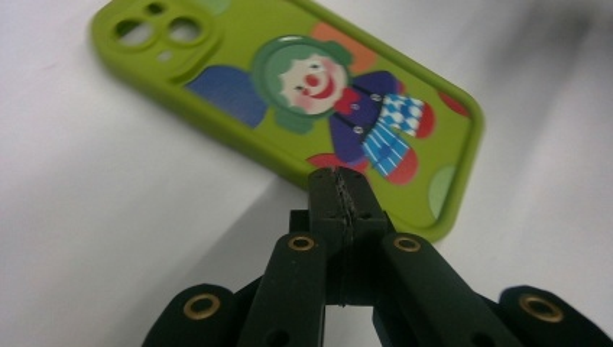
What's the range from the camera to point column 49, row 187, in cm? Return JSON. -> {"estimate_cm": 10.0}
Is point column 464, row 94 more in the foreground than point column 592, row 104? Return JSON. -> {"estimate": true}
Tell me how far into the scene point column 32, row 19 sits, measured from the camera. (Unit: cm) Return JSON. -> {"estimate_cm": 11.9}
Not the pixel distance, the real one: how far is point column 460, row 57 from point column 49, row 187, in cm? Return JSON. -> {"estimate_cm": 18.8}
Can you tell how far point column 498, row 99 is from the camera, in cm? Return JSON. -> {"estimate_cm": 16.1}
Give me the direct distance from point column 32, row 19 to point column 498, row 99. (Unit: cm) Return JSON. -> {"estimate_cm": 20.8}
